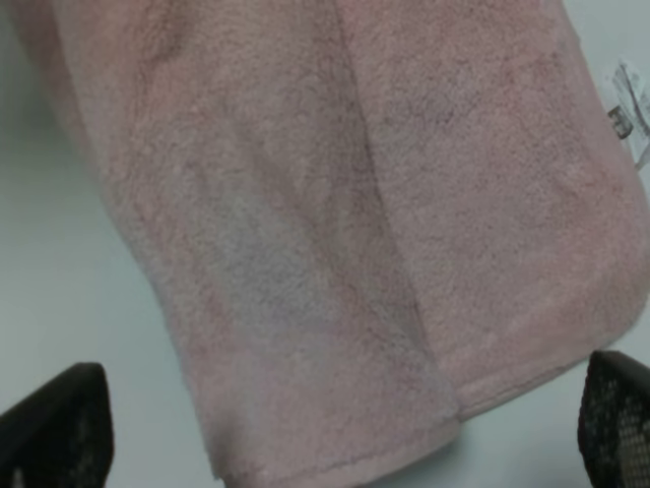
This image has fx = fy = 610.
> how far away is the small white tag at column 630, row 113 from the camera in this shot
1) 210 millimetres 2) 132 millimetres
1
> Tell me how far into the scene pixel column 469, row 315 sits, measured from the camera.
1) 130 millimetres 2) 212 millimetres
2
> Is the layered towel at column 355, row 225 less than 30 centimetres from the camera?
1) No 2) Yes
2
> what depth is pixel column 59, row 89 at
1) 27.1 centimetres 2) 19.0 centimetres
2
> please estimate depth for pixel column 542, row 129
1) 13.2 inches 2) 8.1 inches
2
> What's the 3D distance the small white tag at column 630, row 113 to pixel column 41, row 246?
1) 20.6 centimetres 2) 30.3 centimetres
1
